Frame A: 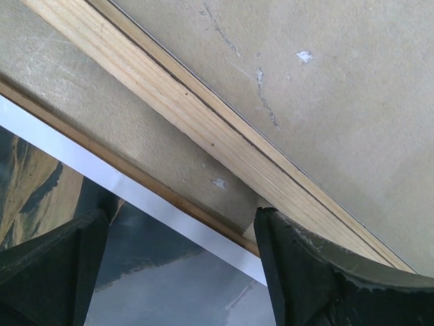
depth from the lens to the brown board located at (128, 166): 14.3cm
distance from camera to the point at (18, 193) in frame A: 14.2cm
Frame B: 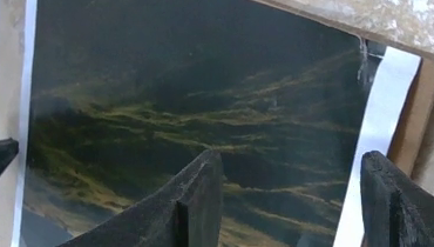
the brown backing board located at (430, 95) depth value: 14.8cm
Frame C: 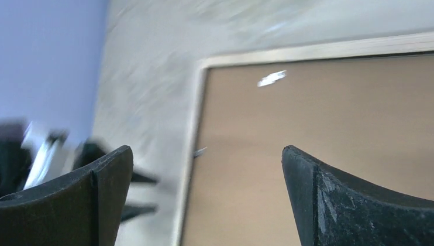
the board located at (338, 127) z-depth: 24.9cm
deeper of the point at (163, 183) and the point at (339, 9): The point at (163, 183)
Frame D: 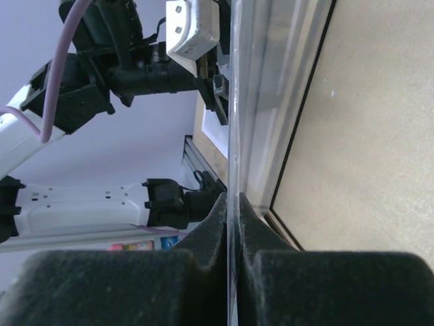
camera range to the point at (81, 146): 77.1cm
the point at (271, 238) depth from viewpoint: 8.5cm
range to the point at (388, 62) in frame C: 22.7cm
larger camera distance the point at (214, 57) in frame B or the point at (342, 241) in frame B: The point at (214, 57) in frame B
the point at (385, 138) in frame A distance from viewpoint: 15.5cm
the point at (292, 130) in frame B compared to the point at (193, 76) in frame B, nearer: The point at (292, 130) in frame B
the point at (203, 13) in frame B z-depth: 23.4cm
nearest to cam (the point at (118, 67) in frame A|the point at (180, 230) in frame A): The point at (118, 67) in frame A
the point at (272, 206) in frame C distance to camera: 28.5cm
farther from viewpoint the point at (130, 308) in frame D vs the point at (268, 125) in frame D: The point at (268, 125) in frame D
